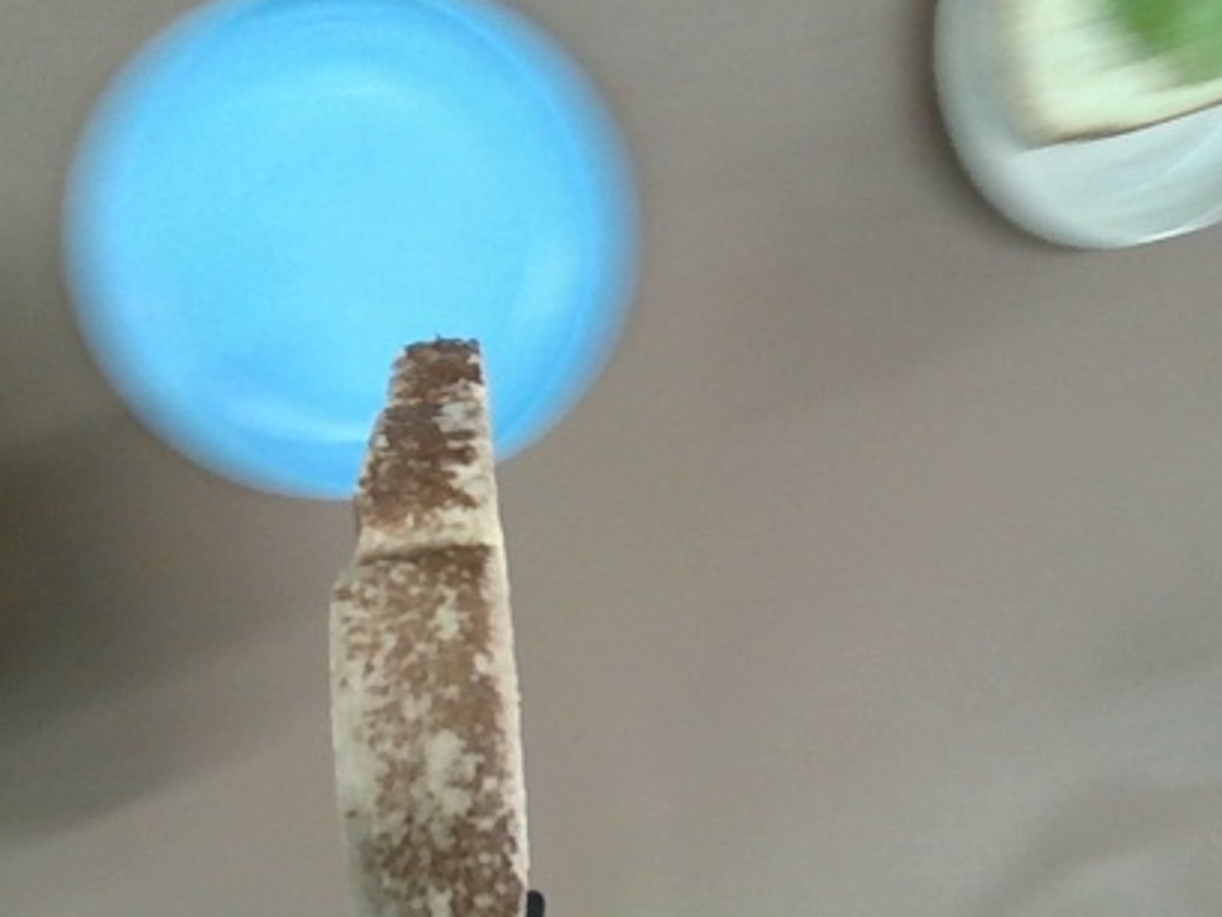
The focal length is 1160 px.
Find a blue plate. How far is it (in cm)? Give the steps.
Location: (342, 169)
Edge pixels: (76, 299), (624, 156)
Size in the image = √((624 - 76)² + (299 - 156)²) = 566 px
Real size ≈ 22.3 cm
Depth = focal length × real size / size in the image = 1160 × 22.3 / 566 = 45.7 cm
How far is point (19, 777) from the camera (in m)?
0.532
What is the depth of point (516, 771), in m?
0.131
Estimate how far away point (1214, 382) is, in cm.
58.1
